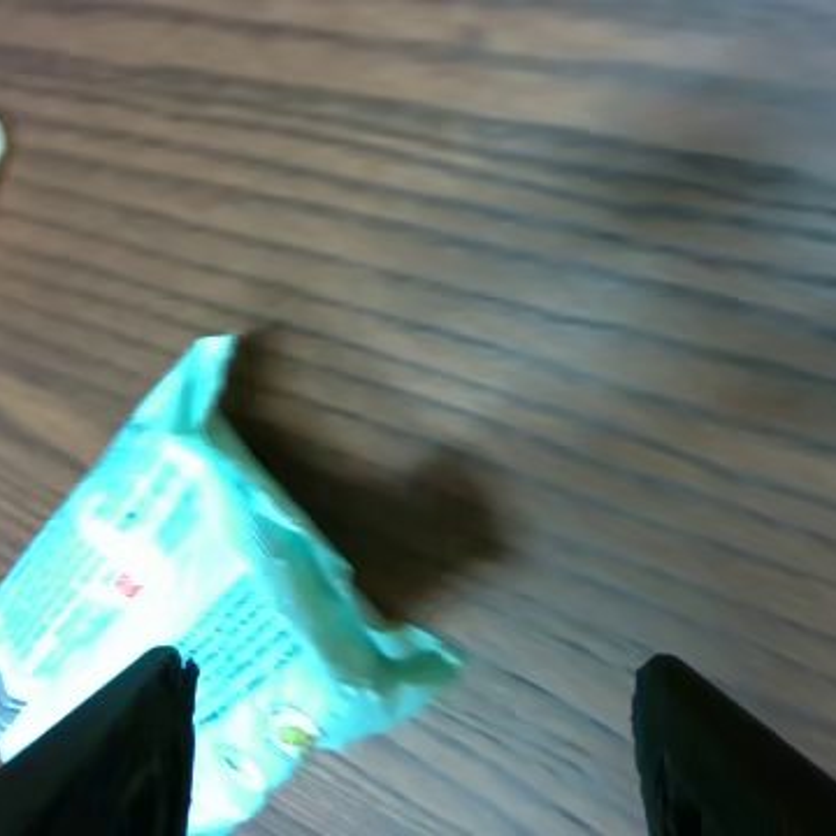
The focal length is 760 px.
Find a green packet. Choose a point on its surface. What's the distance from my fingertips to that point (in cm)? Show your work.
Where the fingertips would meet: pixel (433, 691), depth ≈ 9.5 cm
Green packet: pixel (175, 558), depth ≈ 13.7 cm
Forward = object depth - fingertip depth = 13.7 - 9.5 = 4.2 cm
Right of the fingertips ≈ -4.7 cm
Down from the fingertips ≈ -0.9 cm
Distance = √(forward² + right² + down²) = √(4.2² + (-4.7)² + (-0.9)²) = 6.4 cm
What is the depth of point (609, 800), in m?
0.151
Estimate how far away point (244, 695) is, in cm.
13.4
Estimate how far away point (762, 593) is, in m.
0.134
